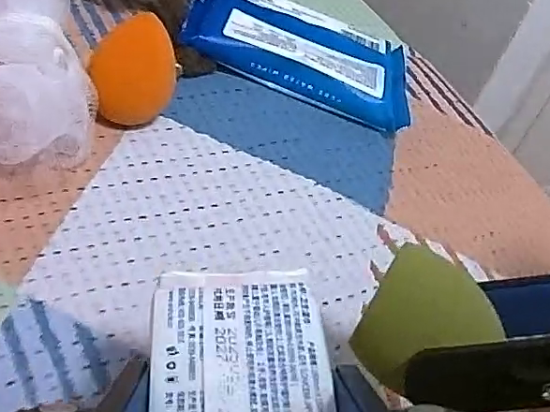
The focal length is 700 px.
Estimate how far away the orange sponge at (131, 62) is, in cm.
31.6
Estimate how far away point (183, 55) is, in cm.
35.5
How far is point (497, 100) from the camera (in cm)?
93.7
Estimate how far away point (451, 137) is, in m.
0.39
